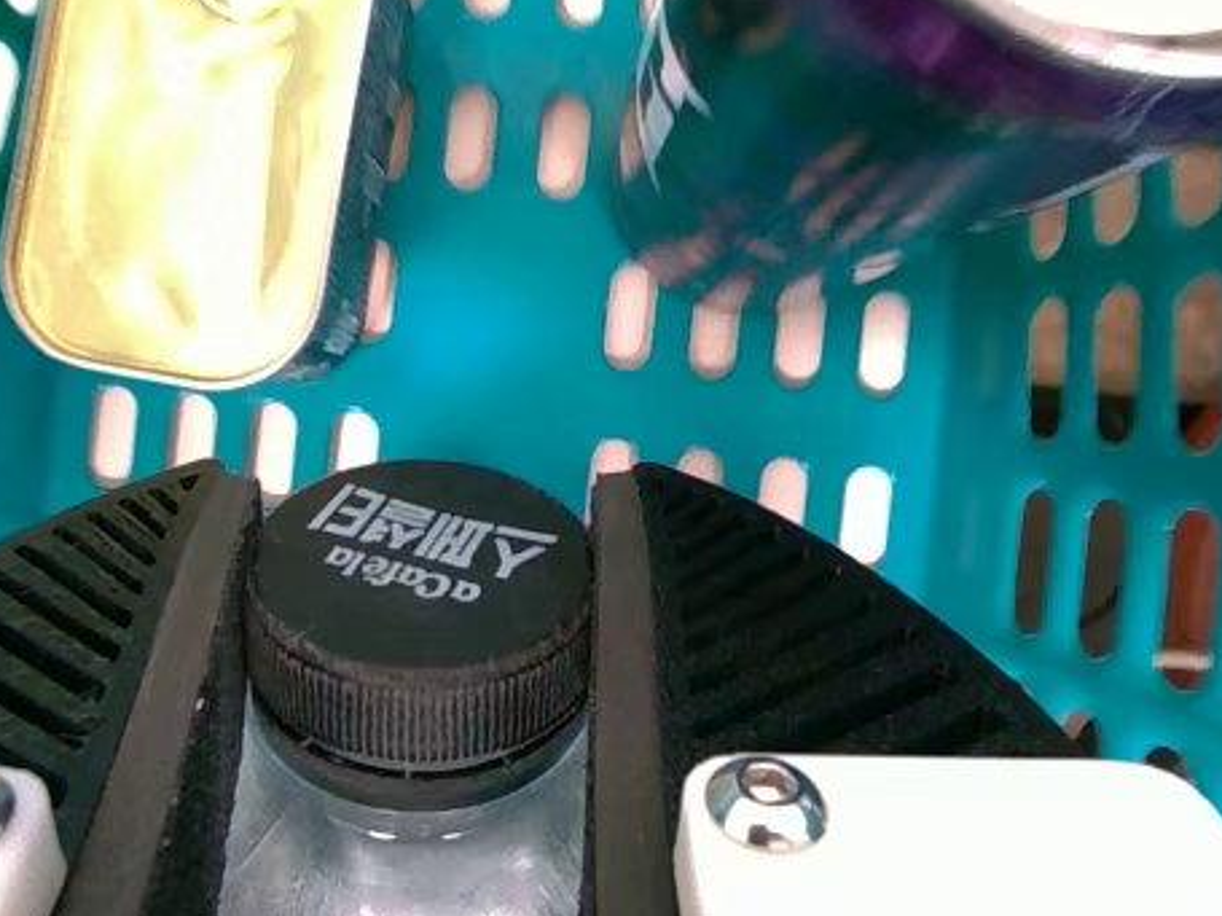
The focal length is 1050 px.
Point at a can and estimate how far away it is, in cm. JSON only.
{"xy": [216, 89], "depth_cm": 18.0}
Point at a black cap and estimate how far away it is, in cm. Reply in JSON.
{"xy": [420, 589], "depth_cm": 11.1}
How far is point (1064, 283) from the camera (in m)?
0.18
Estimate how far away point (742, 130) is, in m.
0.11
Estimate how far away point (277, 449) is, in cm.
22.8
